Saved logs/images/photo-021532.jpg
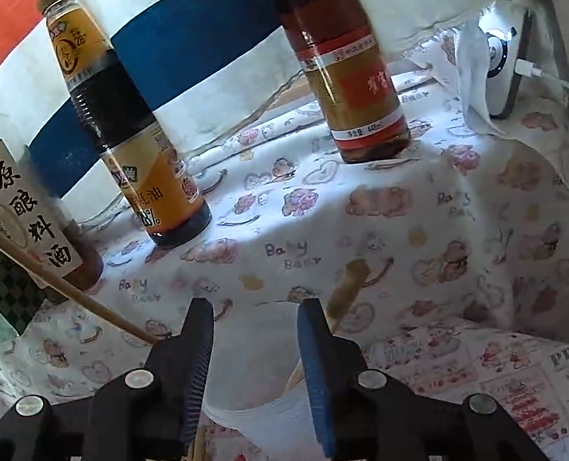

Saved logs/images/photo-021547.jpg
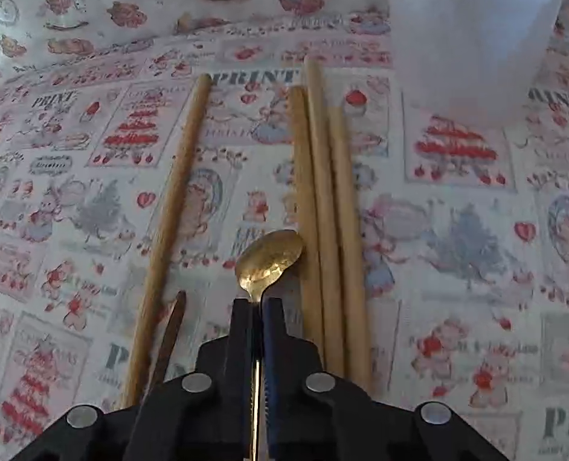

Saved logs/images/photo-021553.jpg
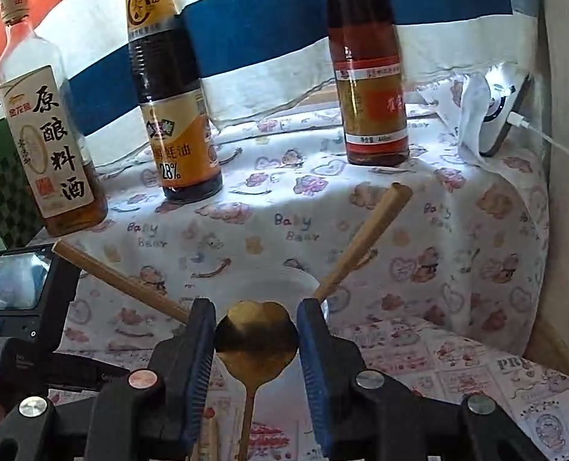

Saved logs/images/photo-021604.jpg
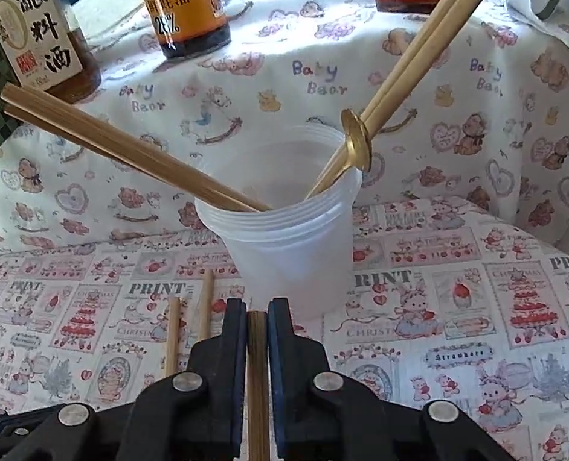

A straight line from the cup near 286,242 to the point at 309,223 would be 16 millimetres long.
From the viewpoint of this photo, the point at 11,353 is 263 millimetres away.
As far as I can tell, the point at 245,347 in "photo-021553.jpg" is 118 millimetres from the camera.
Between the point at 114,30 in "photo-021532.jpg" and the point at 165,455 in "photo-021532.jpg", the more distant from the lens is the point at 114,30 in "photo-021532.jpg".
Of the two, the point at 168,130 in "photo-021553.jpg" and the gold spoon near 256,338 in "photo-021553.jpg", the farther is the point at 168,130 in "photo-021553.jpg".
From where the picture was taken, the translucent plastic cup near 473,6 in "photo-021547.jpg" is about 105 millimetres away.
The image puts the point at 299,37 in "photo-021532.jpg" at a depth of 252 millimetres.
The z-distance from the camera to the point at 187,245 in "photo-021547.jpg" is 160 millimetres.
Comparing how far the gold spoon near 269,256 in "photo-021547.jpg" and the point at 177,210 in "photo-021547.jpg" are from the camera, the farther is the point at 177,210 in "photo-021547.jpg".
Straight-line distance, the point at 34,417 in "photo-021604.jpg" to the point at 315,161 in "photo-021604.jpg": 236 millimetres.
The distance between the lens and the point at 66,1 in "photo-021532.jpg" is 216 millimetres.
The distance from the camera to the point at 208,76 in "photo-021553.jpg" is 285 millimetres.
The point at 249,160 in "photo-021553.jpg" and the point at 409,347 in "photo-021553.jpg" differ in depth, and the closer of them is the point at 409,347 in "photo-021553.jpg".
